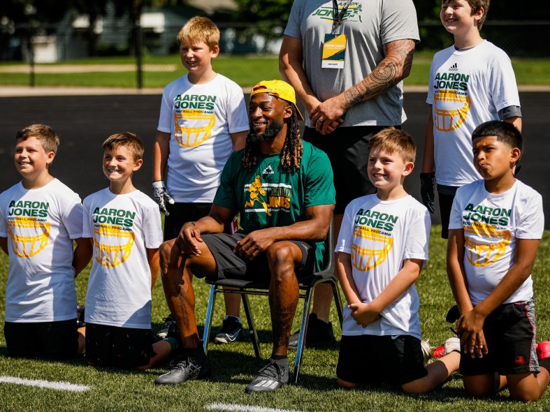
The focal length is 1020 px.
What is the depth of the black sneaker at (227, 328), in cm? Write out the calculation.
Edges: (215, 335), (241, 335)
True size across the line of sight: about 15.2 cm
Apparent size = 241 - 215 = 26 px
Depth = focal length * true size / apparent size = 1020 * 15.2 / 26 = 596.3 cm
